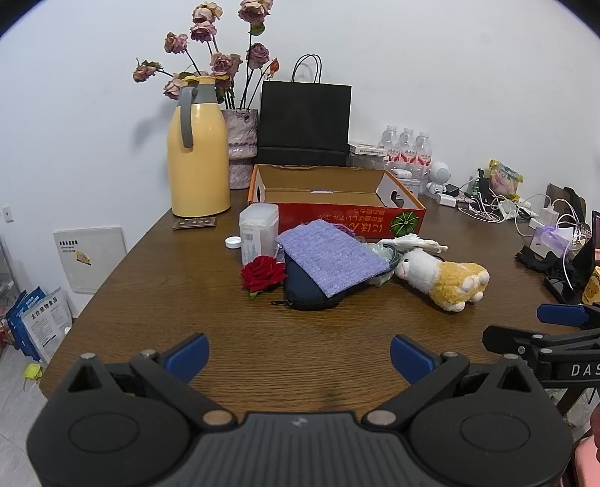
Input: Quick one: is the red fabric rose at (261, 272) under 30 mm wide? Yes or no?
Output: No
Input: Let me know the depth of the red fabric rose at (261, 272).
Output: It's 339 mm away.
